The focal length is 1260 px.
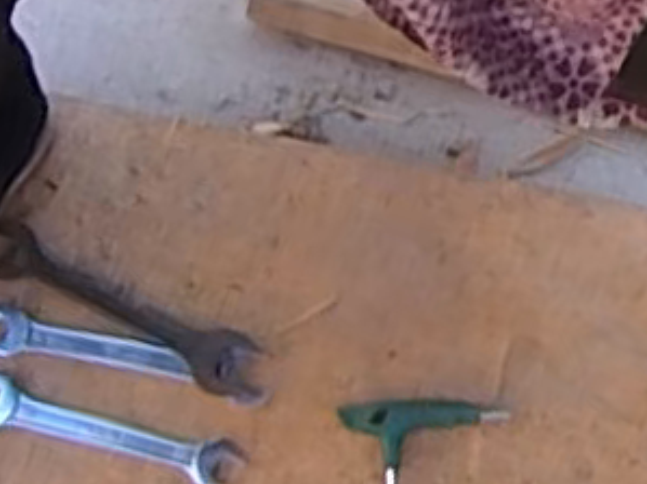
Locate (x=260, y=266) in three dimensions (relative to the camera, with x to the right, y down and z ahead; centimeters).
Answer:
(-3.5, 1.4, 71.3)

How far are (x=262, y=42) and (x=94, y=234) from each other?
17.0cm

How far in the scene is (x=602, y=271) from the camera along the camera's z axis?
716mm

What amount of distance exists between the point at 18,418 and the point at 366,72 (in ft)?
0.959

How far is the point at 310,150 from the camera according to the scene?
743 millimetres

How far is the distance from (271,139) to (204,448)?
0.618ft

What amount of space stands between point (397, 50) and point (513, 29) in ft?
0.650

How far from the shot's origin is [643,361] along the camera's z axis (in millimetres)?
700

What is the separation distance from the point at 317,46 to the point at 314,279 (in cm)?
16.2

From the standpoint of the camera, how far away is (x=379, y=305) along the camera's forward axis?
70.8cm

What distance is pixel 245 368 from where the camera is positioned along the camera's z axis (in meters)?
0.687

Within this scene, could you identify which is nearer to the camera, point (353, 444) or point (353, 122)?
point (353, 444)

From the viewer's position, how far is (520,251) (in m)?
0.716

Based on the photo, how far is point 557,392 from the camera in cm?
69.3

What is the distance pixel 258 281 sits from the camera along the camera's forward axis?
70.9cm

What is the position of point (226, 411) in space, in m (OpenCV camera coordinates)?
(-0.052, 0.091, 0.682)

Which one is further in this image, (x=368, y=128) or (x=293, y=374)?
(x=368, y=128)

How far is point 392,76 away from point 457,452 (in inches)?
9.39

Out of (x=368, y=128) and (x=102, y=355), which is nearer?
(x=102, y=355)

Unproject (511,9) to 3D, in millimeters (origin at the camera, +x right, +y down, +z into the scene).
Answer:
(84, -103, 556)

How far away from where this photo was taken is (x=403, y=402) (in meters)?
0.685
